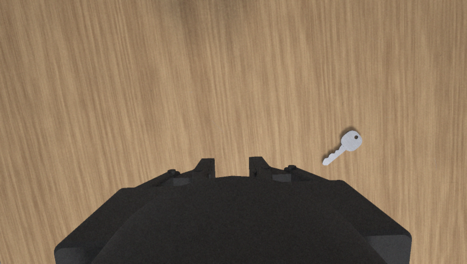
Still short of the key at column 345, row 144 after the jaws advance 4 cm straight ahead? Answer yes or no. Yes.
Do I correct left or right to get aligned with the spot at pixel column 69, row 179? For the spot at pixel column 69, row 179, it's left.
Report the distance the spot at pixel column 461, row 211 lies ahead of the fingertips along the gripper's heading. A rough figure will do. The spot at pixel column 461, row 211 is 8 cm ahead.
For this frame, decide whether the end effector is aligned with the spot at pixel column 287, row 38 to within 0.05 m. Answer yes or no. No.
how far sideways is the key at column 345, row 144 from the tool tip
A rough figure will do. Close to 12 cm right.
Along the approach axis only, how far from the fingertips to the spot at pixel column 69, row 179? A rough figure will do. 9 cm from the fingertips.
